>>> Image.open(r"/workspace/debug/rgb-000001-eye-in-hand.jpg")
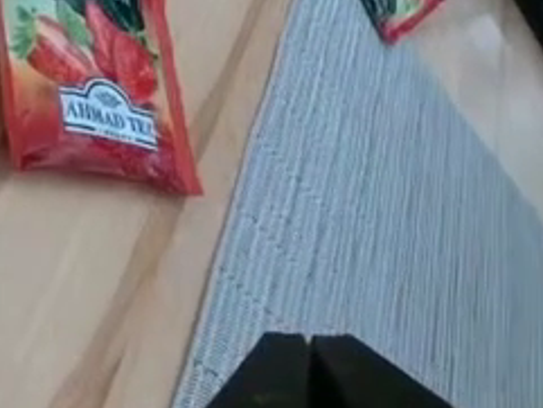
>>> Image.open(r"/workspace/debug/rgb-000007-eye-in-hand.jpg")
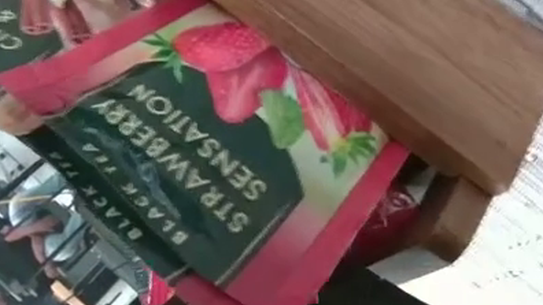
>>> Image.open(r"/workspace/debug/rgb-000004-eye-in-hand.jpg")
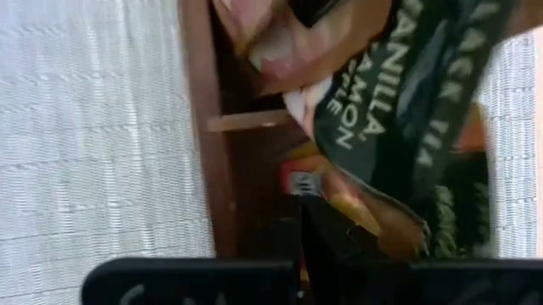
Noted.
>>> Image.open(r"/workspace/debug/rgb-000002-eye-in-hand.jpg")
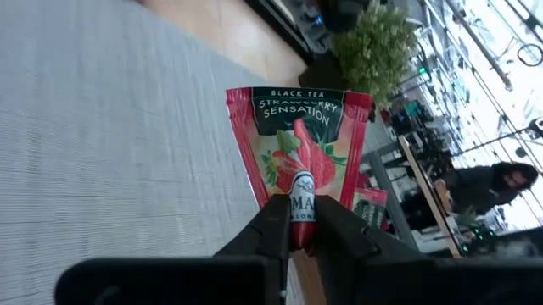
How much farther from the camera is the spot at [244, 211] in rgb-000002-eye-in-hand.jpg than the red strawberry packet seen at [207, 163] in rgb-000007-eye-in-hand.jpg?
17.2 cm
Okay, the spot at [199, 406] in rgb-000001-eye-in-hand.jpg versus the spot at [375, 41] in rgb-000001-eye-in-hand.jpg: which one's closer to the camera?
the spot at [199, 406] in rgb-000001-eye-in-hand.jpg
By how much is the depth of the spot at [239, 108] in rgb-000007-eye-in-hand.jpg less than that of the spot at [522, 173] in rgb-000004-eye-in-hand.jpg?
5.1 cm
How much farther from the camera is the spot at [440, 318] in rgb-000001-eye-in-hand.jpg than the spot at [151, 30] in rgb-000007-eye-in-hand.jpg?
23.0 cm
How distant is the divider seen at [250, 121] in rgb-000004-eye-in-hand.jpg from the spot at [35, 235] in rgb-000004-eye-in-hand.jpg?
10.8 cm
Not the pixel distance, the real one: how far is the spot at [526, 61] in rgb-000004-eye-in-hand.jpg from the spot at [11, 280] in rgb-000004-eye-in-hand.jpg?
25.2 cm
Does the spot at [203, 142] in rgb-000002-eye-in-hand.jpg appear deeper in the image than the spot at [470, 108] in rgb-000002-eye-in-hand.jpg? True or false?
false
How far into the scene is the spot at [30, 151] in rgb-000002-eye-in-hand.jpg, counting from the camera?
13.3 cm
